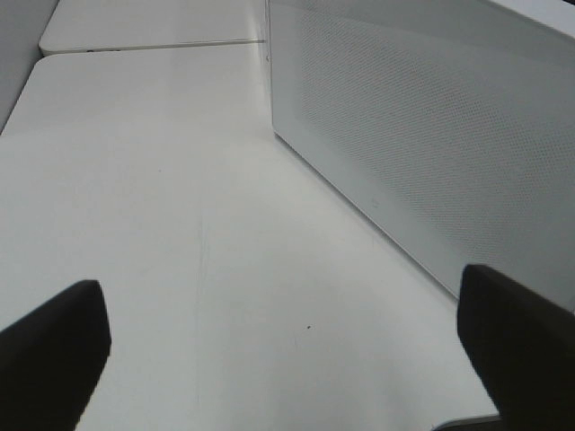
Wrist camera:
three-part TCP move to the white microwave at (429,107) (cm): 11 right, 2 up, 22 forward
